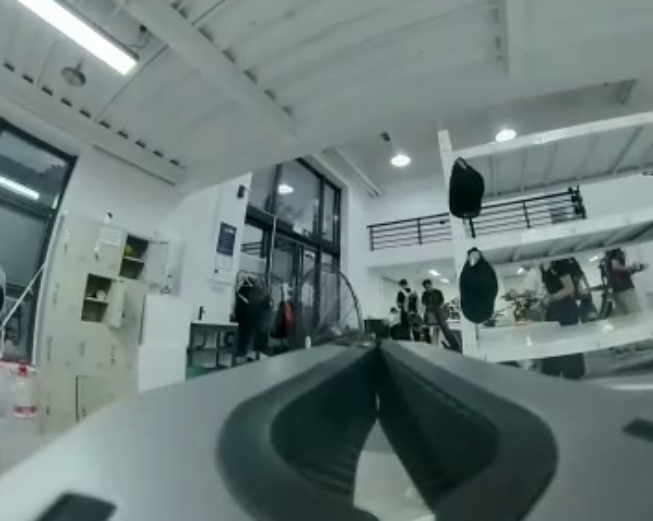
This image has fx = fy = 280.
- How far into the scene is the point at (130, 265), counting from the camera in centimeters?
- 260 cm
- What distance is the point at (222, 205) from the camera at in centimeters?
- 400 cm
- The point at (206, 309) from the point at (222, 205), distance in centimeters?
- 146 cm
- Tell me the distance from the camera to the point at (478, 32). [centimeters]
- 126 cm
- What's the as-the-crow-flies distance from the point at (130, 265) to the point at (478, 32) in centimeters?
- 357 cm
